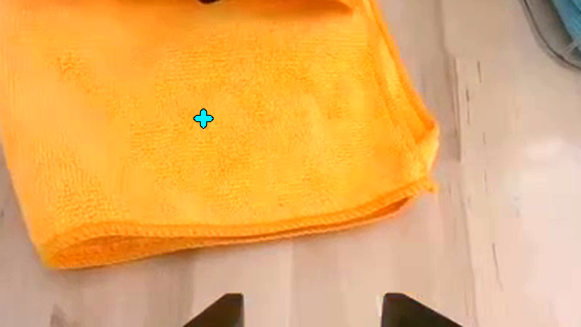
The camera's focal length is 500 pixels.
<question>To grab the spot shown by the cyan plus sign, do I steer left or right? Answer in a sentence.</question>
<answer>It's left for the spot shown by the cyan plus sign.</answer>
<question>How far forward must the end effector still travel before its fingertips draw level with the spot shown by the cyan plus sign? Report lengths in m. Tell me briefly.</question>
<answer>0.130 m more.</answer>
